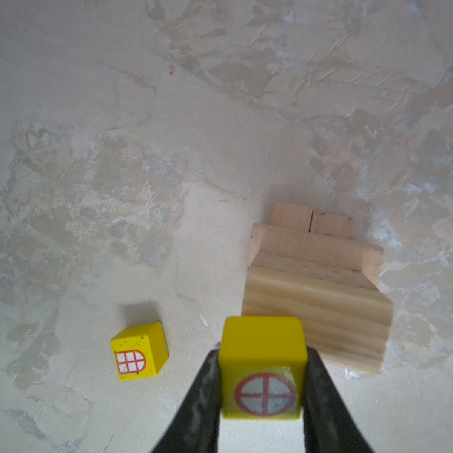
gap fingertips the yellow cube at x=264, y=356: 1.4 centimeters
